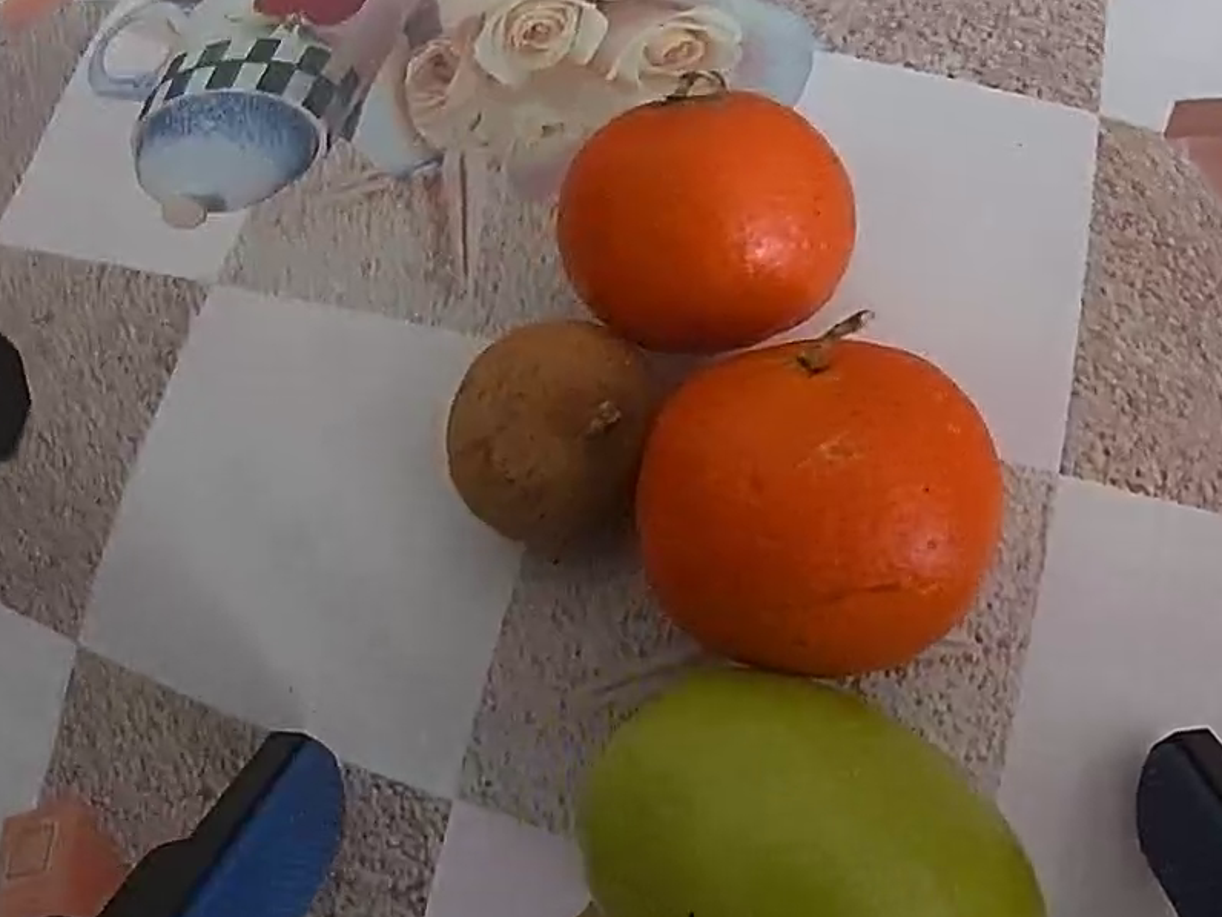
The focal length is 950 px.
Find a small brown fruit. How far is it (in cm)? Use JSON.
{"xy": [553, 410], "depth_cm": 10.5}
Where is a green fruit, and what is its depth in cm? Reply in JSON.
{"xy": [809, 890], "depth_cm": 7.7}
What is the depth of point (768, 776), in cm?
8.3
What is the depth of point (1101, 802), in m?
0.111
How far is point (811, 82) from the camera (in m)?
0.143
